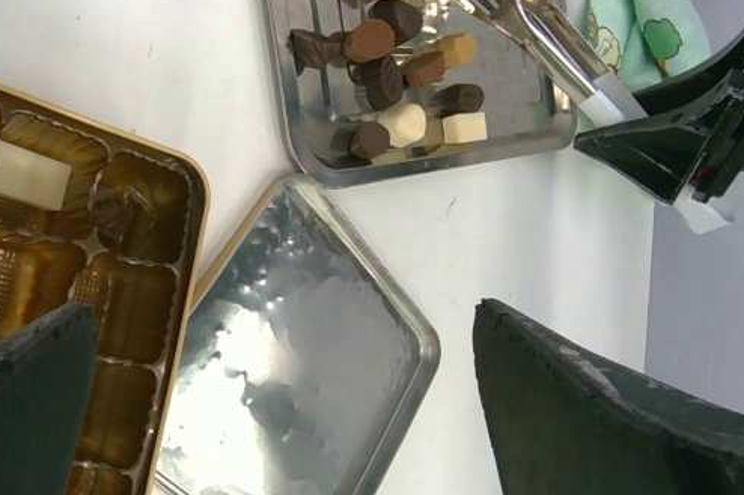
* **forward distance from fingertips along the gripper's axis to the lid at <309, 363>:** 10.7 centimetres
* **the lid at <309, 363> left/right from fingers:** right: 1.4 centimetres
